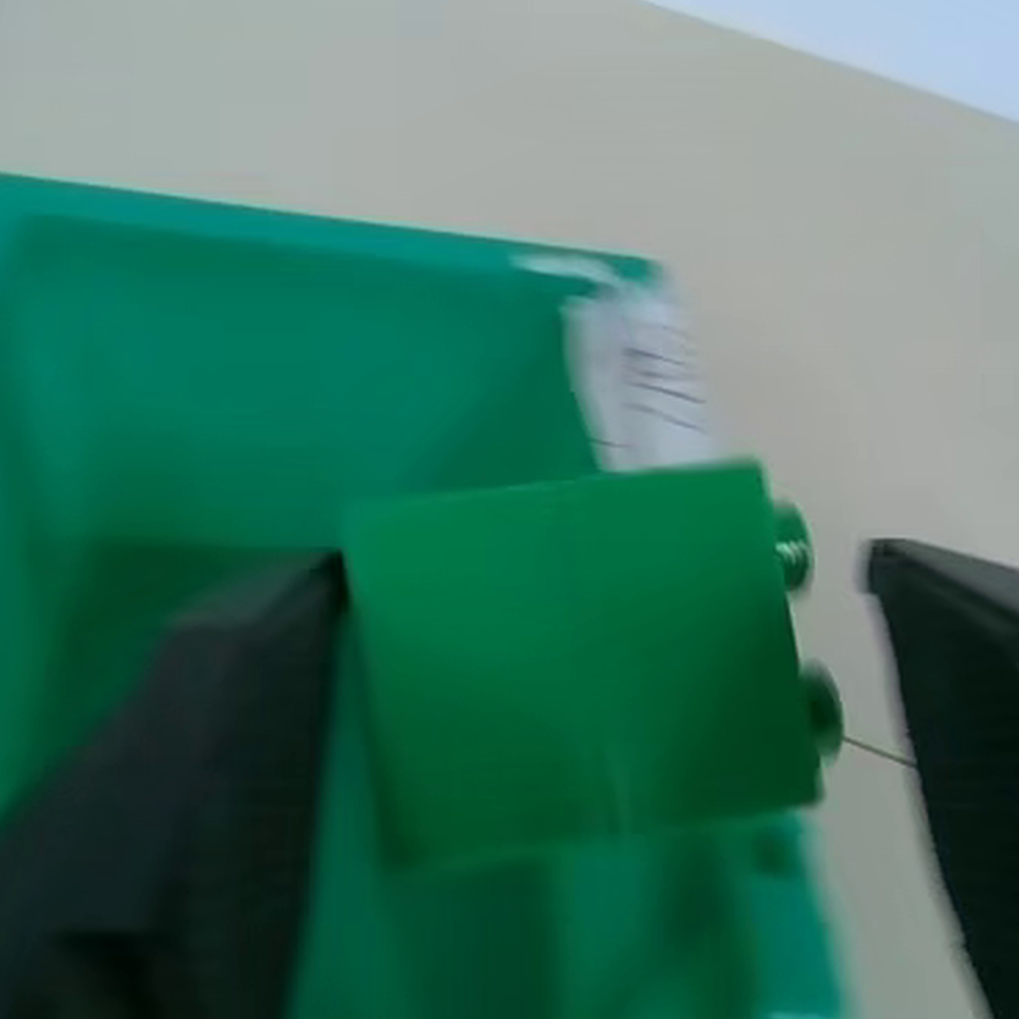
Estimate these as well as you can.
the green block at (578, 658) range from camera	9.3 cm
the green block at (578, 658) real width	3.6 cm
